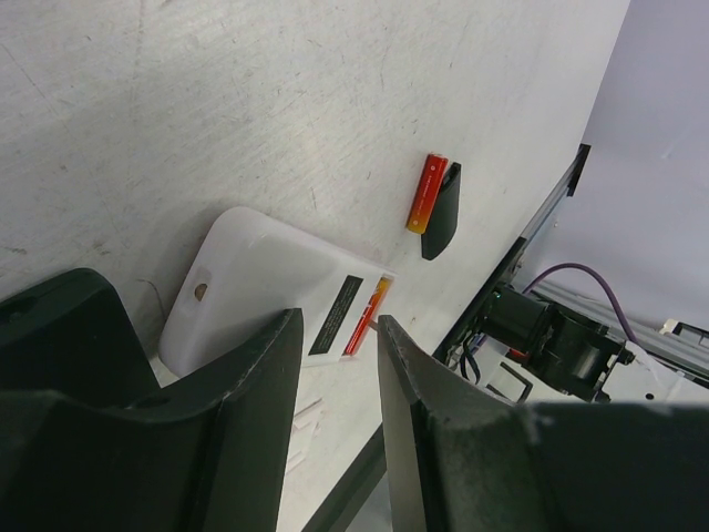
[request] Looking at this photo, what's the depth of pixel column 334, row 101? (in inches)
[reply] 5.9 inches.
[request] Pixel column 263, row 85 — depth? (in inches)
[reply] 4.9 inches.
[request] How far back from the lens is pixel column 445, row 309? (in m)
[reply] 0.398 meters.
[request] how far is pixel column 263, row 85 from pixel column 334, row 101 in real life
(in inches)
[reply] 1.3 inches.
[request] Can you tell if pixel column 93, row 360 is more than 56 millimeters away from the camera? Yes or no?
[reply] Yes.
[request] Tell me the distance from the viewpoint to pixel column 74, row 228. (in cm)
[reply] 9.8 centimeters.
